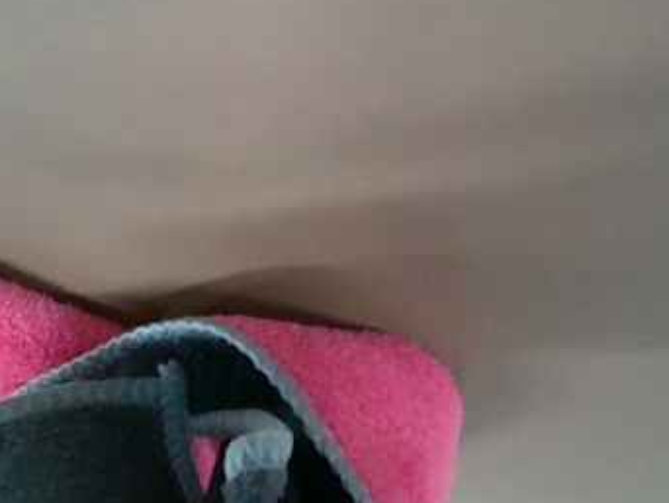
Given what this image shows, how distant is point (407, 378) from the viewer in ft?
0.56

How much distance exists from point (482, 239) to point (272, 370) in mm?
55

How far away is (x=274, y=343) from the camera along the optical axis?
0.16 m

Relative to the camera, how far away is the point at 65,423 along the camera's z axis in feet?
0.48

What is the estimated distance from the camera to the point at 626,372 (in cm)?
19.1

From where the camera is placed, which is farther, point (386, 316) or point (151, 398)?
point (386, 316)

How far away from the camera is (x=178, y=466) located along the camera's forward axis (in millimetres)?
147

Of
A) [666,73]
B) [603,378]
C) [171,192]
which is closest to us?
[666,73]

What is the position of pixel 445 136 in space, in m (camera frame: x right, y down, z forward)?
(0.022, -0.023, 0.153)

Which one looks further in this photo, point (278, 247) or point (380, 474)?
point (278, 247)

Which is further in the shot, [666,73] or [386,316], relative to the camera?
[386,316]

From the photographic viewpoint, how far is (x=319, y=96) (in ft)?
0.49

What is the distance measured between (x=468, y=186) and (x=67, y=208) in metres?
0.09

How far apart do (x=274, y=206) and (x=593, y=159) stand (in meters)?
0.07

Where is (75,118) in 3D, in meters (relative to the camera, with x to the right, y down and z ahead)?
(-0.054, -0.028, 0.154)

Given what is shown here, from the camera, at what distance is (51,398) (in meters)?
0.15

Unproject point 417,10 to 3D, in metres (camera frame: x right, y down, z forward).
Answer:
(0.015, -0.044, 0.138)

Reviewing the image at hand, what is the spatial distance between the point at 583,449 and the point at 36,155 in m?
0.16

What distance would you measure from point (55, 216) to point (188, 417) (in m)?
0.06

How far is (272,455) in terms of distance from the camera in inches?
5.35

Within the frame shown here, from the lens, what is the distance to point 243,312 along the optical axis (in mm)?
185

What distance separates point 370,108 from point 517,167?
0.109 feet

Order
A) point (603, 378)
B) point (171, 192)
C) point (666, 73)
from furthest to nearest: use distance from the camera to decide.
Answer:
point (603, 378), point (171, 192), point (666, 73)
